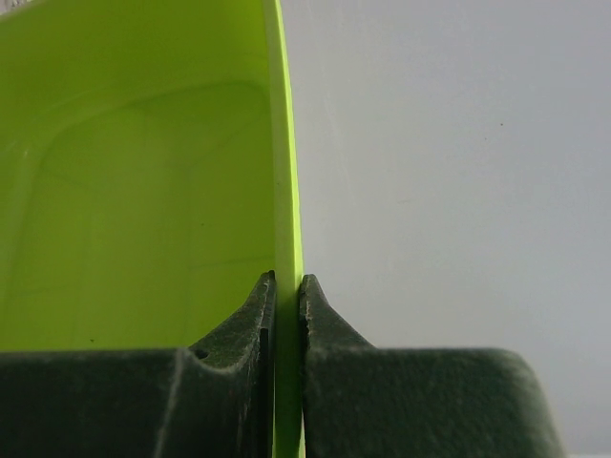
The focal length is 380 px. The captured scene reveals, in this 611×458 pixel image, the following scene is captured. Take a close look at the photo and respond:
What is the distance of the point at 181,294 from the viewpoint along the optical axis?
234 mm

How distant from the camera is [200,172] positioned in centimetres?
25.9

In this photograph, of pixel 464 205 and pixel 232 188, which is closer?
pixel 232 188

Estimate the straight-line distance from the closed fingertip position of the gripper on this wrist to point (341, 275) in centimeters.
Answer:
56.0

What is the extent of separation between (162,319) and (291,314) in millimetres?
141

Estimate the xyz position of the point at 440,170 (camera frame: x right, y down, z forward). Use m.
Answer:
(0.218, -0.101, 0.615)

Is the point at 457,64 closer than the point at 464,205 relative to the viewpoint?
Yes

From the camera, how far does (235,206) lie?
0.24 metres

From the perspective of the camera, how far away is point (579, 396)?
2.154 ft

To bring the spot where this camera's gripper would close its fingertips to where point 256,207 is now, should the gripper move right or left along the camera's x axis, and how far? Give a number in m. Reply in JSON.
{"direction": "left", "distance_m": 0.027}

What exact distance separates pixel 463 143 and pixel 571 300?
323 millimetres

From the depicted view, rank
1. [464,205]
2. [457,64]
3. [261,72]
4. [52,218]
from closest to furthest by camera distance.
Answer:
[261,72] < [52,218] < [457,64] < [464,205]

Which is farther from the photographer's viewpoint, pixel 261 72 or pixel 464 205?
pixel 464 205

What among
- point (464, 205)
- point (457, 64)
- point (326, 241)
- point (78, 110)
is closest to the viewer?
point (78, 110)

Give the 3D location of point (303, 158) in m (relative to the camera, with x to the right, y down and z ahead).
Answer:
(-0.009, -0.128, 0.660)

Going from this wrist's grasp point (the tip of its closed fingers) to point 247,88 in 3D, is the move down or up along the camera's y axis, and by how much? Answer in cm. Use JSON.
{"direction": "up", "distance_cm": 12.3}

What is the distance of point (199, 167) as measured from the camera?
26.1 cm

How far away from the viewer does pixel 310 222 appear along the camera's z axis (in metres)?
0.69

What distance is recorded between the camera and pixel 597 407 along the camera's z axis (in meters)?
0.66

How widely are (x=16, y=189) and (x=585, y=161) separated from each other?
716 millimetres

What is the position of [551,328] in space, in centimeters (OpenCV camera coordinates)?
(42.0, 16.8, 64.0)

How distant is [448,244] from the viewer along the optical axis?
644 mm

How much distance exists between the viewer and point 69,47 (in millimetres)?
268

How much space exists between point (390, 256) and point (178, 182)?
0.48 m

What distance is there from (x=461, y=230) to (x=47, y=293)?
0.58 m

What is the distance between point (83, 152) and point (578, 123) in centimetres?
64.9

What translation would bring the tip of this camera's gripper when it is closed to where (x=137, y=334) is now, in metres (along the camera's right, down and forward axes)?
(-0.102, 0.045, 0.085)
